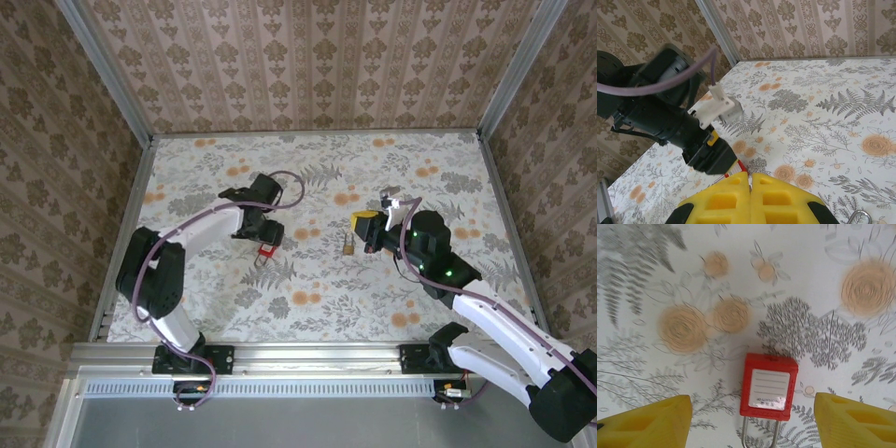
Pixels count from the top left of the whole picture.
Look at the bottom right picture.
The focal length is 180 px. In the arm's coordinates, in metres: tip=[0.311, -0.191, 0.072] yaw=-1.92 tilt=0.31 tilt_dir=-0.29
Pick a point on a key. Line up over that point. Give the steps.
Key: pixel (767, 387)
Where the gripper would land: (752, 376)
Error right in the image ≈ 0.012 m
Error up in the image ≈ -0.009 m
Image right, in the arm's axes = (cos(yaw), sin(yaw)) = (cos(-1.92), sin(-1.92)) = (-0.342, -0.940)
Image up, in the arm's axes = (-sin(yaw), cos(yaw)) = (0.940, -0.342)
Move = error right * image right + error up * image up = 0.012 * (-0.342, -0.940) + (-0.009) * (0.940, -0.342) = (-0.013, -0.008) m
New position = tip + move = (0.311, -0.191) + (-0.013, -0.008) = (0.298, -0.199) m
Distance to move = sqrt((-0.013)^2 + (-0.008)^2) = 0.015 m
Lined up before the move (within 0.02 m)? 0.015 < 0.02, so yes
